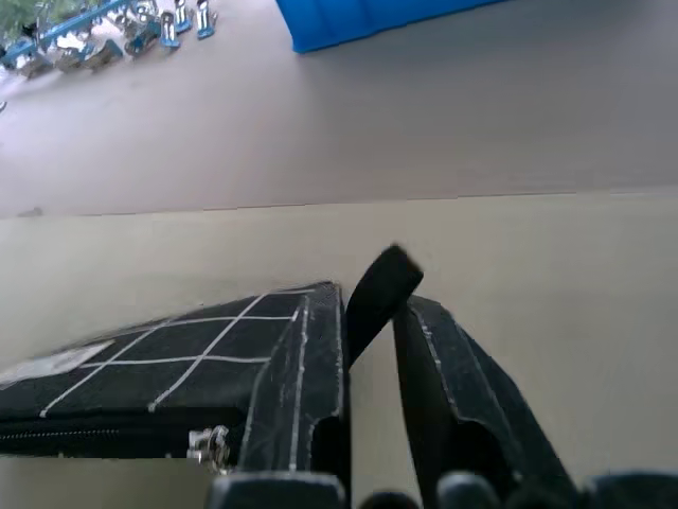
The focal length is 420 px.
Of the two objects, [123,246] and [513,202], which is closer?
[513,202]

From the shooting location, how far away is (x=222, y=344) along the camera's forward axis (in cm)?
16.2

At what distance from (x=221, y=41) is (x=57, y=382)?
37.4cm

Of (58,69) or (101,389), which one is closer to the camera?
(101,389)

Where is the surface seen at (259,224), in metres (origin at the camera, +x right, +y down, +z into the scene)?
(-0.045, -0.018, 0.255)

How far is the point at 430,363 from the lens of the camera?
0.070m

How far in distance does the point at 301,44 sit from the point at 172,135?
13.3 centimetres

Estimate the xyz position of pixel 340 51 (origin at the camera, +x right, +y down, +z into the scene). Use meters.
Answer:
(0.006, -0.158, 0.325)

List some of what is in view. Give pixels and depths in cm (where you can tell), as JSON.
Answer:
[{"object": "black strap", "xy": [380, 290], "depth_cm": 8.7}, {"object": "metal slider", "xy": [209, 443]}]

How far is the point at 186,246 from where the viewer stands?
269 millimetres

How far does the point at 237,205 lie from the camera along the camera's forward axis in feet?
0.893

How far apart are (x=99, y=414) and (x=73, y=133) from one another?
1.312ft

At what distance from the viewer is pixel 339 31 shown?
33.4cm

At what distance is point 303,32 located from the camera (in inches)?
13.20

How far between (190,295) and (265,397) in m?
0.198

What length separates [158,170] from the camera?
1.095 ft

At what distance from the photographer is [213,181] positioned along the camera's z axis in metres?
0.296

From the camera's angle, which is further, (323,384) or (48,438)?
(48,438)
